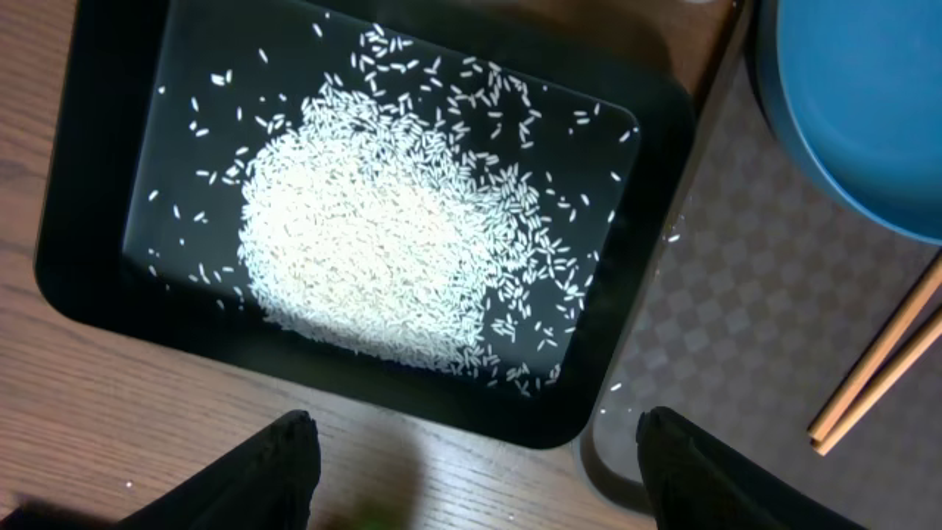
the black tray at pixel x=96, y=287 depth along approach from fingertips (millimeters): 140
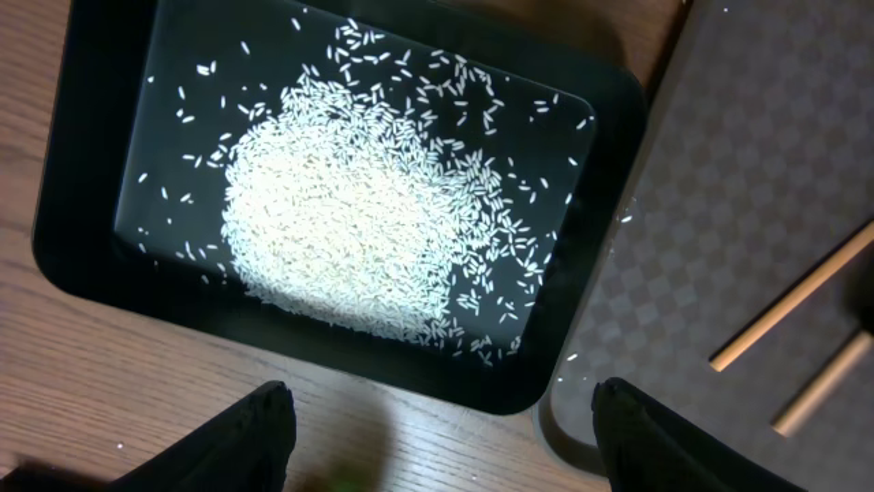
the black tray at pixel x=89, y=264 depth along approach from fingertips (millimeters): 139
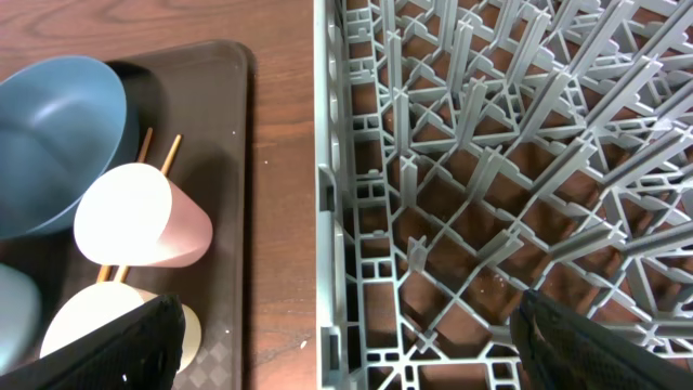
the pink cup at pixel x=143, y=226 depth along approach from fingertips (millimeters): 141
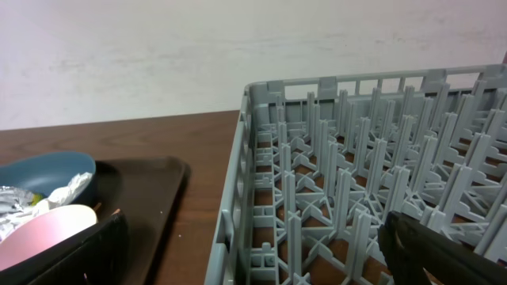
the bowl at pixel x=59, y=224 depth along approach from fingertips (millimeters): 112
